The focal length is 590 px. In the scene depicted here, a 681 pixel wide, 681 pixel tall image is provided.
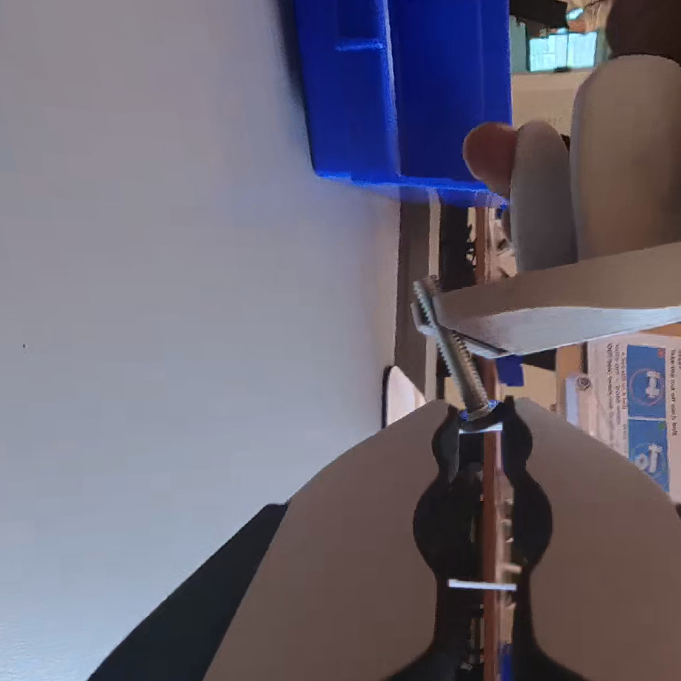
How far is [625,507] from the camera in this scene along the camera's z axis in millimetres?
83

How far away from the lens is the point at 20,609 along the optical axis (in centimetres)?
15.4

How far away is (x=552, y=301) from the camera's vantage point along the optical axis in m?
0.114

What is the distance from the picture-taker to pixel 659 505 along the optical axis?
8.2 cm

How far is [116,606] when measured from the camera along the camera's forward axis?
0.181m

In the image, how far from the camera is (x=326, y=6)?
339 millimetres

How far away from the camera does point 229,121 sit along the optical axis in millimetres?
281

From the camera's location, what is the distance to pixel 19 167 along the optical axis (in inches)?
6.93

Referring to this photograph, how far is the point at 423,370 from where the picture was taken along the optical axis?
633 mm
